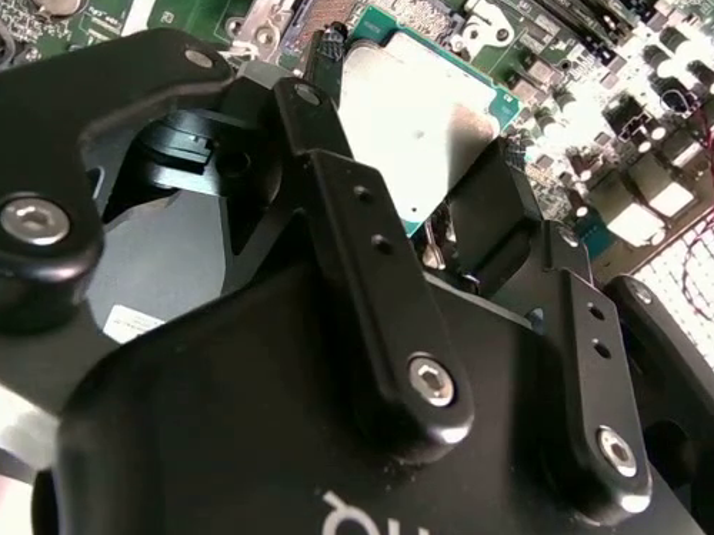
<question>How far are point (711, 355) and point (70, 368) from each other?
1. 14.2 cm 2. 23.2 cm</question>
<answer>2.</answer>
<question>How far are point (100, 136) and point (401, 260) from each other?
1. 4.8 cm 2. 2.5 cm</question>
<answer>1.</answer>
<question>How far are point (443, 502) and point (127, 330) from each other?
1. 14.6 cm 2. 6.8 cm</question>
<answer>1.</answer>
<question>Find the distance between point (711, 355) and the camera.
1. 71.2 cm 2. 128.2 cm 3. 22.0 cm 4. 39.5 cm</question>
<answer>3.</answer>
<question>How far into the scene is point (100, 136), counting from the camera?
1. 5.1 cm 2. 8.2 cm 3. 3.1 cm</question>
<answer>2.</answer>
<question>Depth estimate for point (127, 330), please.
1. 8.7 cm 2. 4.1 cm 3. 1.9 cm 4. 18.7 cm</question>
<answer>4.</answer>
